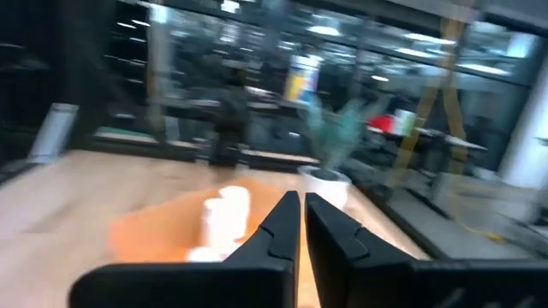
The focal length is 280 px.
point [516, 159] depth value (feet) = 12.2
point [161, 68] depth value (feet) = 10.0
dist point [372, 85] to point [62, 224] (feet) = 11.8
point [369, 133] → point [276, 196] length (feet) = 8.2
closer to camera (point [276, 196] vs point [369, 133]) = point [276, 196]
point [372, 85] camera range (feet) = 11.6
